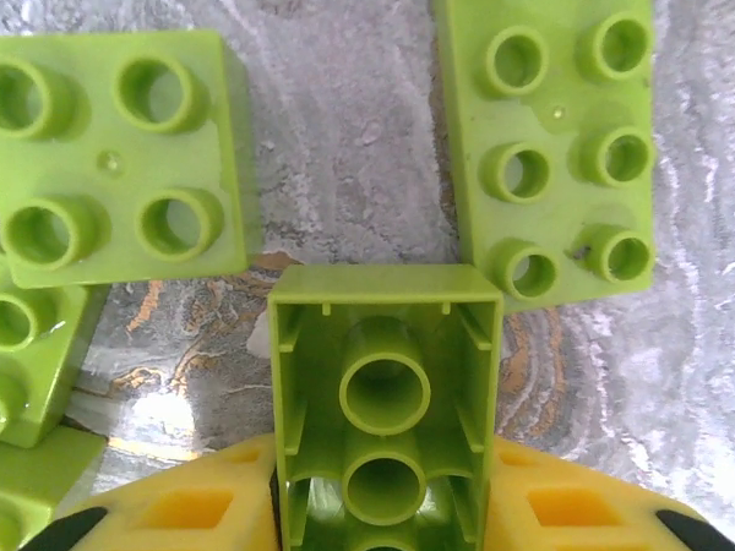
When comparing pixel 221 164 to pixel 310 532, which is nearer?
pixel 221 164

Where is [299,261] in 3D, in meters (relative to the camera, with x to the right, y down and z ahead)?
(-0.012, -0.003, 0.087)

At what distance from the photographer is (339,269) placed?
0.257ft

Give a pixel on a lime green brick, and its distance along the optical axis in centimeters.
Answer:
(385, 403), 7.6 centimeters

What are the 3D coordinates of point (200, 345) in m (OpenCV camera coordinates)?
(-0.031, 0.013, 0.089)

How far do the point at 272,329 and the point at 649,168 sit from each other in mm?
62

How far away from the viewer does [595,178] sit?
0.076 m

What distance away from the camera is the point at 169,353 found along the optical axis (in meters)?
0.089

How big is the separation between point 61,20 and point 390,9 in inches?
2.04

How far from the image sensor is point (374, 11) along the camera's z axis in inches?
3.09

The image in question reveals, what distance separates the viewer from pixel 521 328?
0.308 feet

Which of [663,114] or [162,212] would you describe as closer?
[162,212]

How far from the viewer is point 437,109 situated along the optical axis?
83 mm

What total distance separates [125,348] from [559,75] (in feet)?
0.288

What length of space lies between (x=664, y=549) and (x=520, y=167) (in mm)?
55

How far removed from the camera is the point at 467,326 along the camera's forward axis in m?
0.072

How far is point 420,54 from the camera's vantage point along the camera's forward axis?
0.081 metres

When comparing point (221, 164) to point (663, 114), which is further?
point (663, 114)
